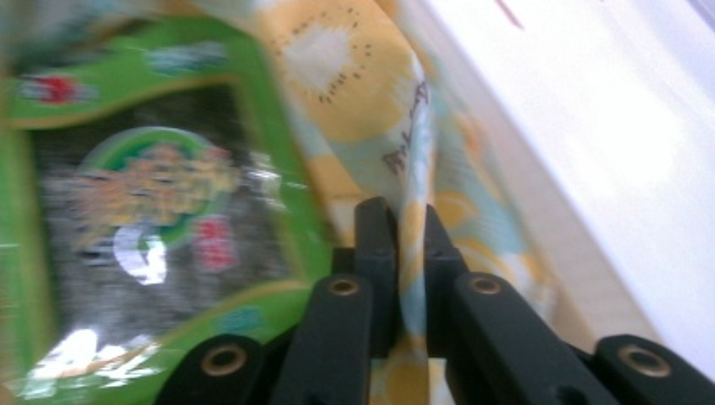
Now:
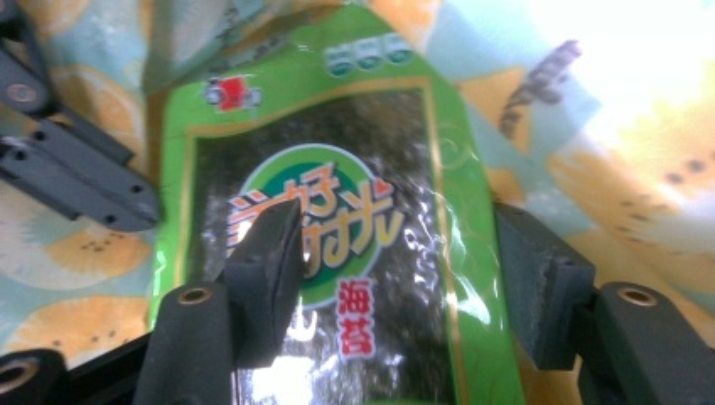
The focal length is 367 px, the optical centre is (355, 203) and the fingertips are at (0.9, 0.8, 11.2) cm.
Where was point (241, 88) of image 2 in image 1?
[71, 85]
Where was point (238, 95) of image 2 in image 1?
[68, 91]
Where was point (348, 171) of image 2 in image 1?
[184, 144]
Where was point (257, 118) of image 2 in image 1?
[89, 110]
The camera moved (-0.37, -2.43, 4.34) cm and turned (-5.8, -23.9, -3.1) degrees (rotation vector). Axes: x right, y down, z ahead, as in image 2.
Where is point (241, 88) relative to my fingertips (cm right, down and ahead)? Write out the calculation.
In image 1: (71, 85)
Lens distortion: small, but there's too little parallax to triangulate reliably
Estimated depth ≈ 12.0 cm
Right of the camera = (x - centre x) × depth / focal length = (241 - 355) × 12.0 / 367 = -3.7 cm
Down from the camera = (y - centre y) × depth / focal length = (88 - 203) × 12.0 / 367 = -3.8 cm
From the fingertips = (right, down, depth) - fingertips = (-3.7, -3.8, 12.0) - (0.9, 0.8, 11.2) = (-4.6, -4.6, 0.8) cm
Would closing now pinch that exact spot? no
